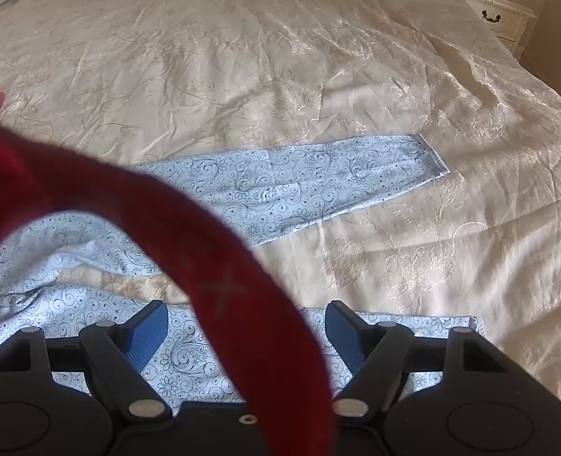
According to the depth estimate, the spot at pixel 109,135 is 462 mm from the camera.
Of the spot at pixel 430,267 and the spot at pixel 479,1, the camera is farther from the spot at pixel 479,1.
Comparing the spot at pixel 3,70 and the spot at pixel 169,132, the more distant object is the spot at pixel 3,70.
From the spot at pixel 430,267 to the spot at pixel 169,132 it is 393 mm.
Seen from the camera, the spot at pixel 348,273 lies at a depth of 373 mm.
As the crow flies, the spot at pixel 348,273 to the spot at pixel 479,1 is 1603 mm.
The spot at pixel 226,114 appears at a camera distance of 492 mm.
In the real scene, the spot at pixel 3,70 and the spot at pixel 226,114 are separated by 632 mm, point to point.
